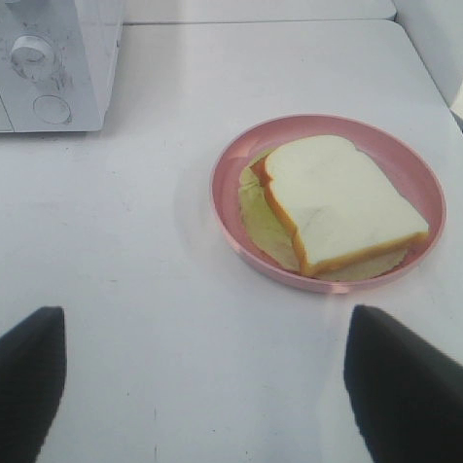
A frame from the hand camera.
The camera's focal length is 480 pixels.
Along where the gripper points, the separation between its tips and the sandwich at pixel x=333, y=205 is 27.5 cm.
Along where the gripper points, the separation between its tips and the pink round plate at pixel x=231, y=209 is 32.2 cm.
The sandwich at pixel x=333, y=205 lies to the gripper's right.
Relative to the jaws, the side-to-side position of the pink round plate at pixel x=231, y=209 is 2.9 cm right.
